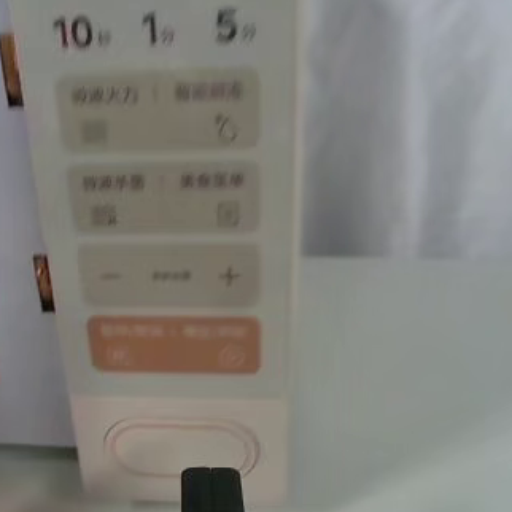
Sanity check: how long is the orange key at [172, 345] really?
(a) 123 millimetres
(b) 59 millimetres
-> b
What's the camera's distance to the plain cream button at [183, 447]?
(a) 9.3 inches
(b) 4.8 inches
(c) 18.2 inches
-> a
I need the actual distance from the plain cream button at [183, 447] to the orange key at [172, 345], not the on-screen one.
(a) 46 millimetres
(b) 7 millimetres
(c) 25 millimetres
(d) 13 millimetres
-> a
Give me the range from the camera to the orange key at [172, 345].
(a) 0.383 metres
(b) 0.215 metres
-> b
